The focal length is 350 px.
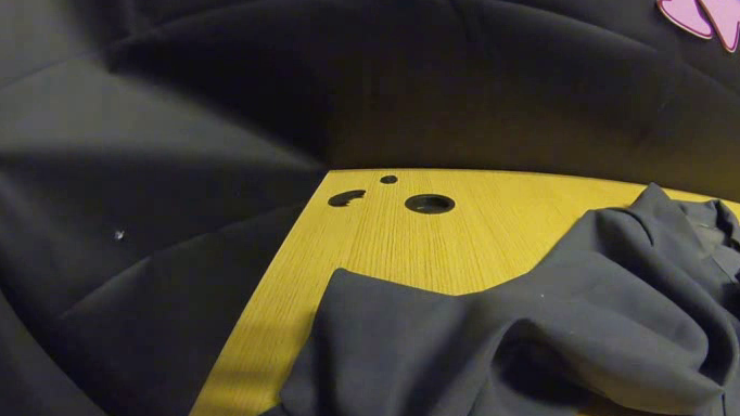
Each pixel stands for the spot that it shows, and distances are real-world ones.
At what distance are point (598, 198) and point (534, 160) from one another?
0.11 m

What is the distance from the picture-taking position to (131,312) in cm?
36.1

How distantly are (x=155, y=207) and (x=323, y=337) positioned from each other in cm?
35.6

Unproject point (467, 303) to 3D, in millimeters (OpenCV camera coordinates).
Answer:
(50, 53, 164)

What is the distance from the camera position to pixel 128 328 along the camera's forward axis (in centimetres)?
35.0

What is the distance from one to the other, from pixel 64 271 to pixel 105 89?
0.27 metres

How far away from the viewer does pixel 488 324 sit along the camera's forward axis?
0.459ft

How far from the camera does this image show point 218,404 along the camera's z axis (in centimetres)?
13.3

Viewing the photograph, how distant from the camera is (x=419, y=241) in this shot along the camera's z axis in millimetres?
285

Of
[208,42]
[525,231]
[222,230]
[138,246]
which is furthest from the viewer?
[222,230]

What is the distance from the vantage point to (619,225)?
25.4 cm

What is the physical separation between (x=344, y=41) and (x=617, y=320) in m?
0.38

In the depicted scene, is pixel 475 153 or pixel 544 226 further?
pixel 475 153

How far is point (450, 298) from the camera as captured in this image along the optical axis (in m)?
0.17

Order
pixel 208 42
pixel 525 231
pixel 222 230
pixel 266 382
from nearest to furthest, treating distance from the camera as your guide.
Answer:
1. pixel 266 382
2. pixel 525 231
3. pixel 208 42
4. pixel 222 230

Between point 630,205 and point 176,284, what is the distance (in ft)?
1.94

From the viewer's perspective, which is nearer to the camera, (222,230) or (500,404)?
(500,404)

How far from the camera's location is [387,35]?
1.138 ft

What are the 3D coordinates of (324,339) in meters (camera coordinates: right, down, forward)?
(-0.022, 0.071, 0.154)

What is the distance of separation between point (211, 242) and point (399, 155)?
0.29 metres

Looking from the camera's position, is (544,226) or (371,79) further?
(371,79)

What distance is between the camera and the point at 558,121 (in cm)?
40.1

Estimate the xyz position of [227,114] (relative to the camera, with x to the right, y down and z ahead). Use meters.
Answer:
(-0.179, -0.146, 0.411)
